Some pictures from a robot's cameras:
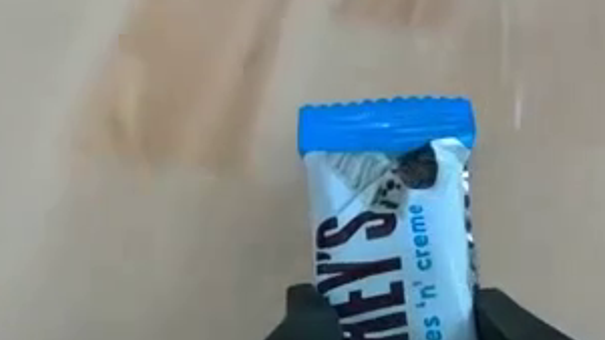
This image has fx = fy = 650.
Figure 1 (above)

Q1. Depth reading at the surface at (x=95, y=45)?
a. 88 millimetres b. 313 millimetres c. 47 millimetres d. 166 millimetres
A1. d. 166 millimetres

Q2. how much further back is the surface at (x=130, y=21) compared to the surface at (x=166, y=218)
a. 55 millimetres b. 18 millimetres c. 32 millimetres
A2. c. 32 millimetres

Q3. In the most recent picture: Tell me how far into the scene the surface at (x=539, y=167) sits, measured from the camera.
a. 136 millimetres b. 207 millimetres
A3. a. 136 millimetres

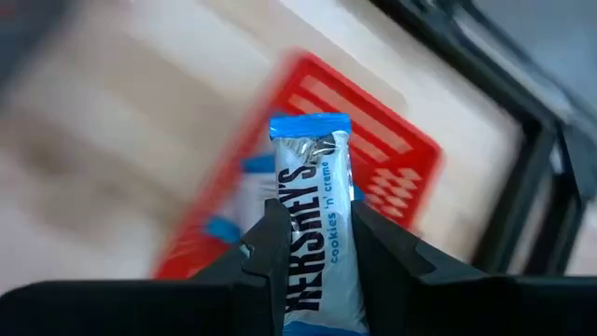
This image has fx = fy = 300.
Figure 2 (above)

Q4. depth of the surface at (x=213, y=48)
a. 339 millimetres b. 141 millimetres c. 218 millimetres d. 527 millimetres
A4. c. 218 millimetres

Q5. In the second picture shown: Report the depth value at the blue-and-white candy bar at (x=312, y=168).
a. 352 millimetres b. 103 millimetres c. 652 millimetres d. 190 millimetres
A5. b. 103 millimetres

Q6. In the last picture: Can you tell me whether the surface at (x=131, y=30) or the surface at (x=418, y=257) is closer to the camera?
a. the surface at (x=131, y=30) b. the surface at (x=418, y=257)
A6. b. the surface at (x=418, y=257)

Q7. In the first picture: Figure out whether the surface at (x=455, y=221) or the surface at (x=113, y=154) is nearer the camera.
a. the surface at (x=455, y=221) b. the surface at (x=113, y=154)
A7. a. the surface at (x=455, y=221)

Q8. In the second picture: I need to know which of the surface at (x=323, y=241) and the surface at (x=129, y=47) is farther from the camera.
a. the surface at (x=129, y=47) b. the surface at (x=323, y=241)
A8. a. the surface at (x=129, y=47)

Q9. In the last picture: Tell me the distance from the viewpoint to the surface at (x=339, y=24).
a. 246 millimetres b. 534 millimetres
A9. a. 246 millimetres

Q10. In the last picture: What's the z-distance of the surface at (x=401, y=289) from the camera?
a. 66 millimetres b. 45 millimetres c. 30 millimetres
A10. a. 66 millimetres

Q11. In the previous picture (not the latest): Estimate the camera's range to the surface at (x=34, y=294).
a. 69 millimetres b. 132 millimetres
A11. b. 132 millimetres

